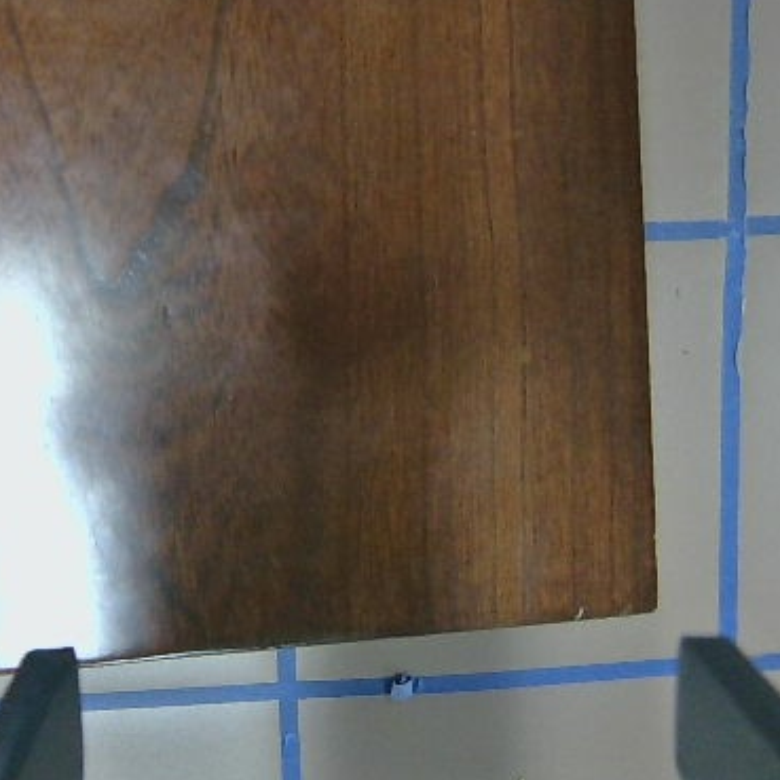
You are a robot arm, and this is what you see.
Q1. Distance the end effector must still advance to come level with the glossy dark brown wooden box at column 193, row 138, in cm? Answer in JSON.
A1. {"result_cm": 13.8}

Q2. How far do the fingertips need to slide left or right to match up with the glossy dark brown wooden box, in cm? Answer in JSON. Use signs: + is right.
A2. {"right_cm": -4.3}

